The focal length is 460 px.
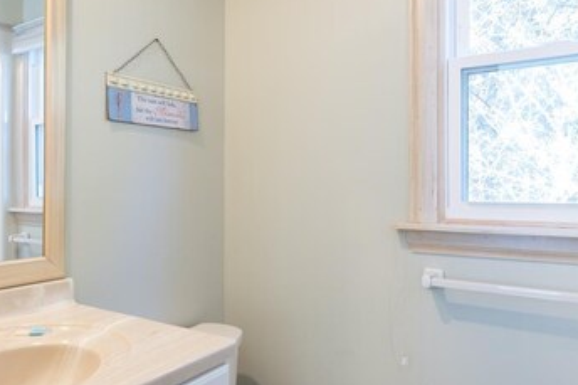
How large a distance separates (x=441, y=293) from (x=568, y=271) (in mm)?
330

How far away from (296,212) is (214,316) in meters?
0.52

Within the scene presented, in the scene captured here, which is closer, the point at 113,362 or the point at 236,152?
the point at 113,362

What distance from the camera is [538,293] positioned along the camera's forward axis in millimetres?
1275

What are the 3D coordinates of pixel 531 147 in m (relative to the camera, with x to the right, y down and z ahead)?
(0.67, -0.13, 1.37)

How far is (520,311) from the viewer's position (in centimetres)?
135

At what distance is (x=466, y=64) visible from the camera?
4.64 ft

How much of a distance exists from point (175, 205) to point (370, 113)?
0.72 m

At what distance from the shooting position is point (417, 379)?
1484 mm

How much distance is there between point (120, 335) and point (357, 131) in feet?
3.18

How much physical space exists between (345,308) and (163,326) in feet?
2.49

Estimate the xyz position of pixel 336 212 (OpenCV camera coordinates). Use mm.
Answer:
(153, 67, 1591)

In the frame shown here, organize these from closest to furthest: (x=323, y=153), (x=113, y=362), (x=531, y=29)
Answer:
(x=113, y=362) → (x=531, y=29) → (x=323, y=153)

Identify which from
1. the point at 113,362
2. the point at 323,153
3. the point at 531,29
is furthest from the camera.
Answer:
the point at 323,153

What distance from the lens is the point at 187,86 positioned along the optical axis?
161 cm

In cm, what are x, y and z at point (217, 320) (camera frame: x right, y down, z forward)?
(-28, 49, 178)

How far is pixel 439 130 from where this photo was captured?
1.44m

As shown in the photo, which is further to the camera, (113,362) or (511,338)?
(511,338)

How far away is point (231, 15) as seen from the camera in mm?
1781

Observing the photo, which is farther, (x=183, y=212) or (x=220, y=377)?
(x=183, y=212)

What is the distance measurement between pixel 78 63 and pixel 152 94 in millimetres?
271

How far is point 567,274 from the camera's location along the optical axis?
4.23 ft

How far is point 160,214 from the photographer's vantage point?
1502 millimetres
